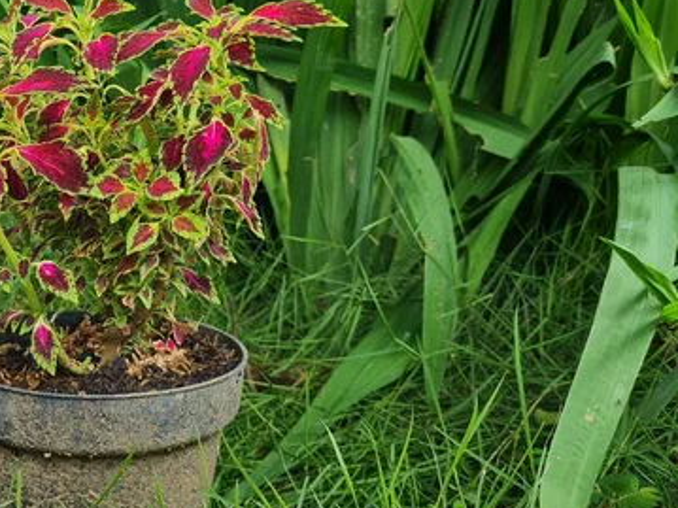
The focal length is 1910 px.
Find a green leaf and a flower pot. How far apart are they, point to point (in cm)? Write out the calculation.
Green leaf: pixel (435, 254), depth ≈ 130.9 cm
Flower pot: pixel (89, 450), depth ≈ 116.4 cm
Difference in the image plane ≈ 26.2 cm
Depth difference = 130.9 − 116.4 = 14.5 cm
Total distance = √(difference in the image plane² + depth difference²) = √(26.2² + 14.5²) = 29.9 cm
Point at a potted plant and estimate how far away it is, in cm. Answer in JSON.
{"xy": [93, 248], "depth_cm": 119.4}
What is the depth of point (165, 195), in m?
1.131
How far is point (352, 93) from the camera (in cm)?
145.0
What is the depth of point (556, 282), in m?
1.415
